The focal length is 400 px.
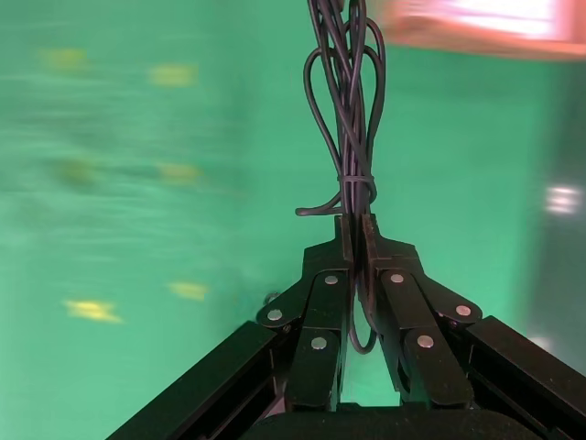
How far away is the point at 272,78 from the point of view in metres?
0.277

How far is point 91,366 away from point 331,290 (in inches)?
9.37

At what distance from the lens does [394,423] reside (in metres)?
0.064

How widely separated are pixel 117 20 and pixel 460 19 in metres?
0.231

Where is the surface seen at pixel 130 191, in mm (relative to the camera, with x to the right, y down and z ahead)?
(-102, -18, 264)

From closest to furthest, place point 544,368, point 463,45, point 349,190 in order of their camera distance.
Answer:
point 544,368
point 349,190
point 463,45

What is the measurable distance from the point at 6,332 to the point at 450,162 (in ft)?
1.141

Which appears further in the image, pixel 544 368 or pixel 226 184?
pixel 226 184

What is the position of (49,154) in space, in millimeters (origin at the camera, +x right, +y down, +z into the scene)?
(-140, -38, 245)

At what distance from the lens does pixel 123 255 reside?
0.272m

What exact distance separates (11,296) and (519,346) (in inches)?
11.00

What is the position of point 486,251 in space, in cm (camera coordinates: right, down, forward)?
(19.5, 3.2, 38.5)

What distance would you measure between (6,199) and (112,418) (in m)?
0.164

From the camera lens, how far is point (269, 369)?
9.4 centimetres

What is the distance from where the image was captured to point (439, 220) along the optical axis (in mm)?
355

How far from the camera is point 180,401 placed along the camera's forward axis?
0.077 m

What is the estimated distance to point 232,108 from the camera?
273 millimetres

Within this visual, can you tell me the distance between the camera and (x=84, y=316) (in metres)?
0.273

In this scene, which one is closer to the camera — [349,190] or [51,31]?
[349,190]

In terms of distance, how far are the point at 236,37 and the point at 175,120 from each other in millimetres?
67

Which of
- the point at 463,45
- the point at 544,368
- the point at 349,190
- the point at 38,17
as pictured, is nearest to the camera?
the point at 544,368

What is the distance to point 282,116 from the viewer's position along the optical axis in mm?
285

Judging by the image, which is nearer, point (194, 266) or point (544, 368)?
point (544, 368)
